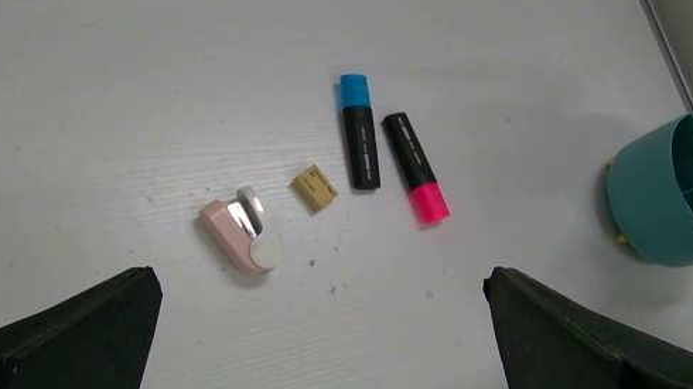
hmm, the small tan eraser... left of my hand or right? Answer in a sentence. That's left.
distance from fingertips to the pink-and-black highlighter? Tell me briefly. 13.7 in, roughly.
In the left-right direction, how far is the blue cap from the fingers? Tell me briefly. Around 0.7 in right.
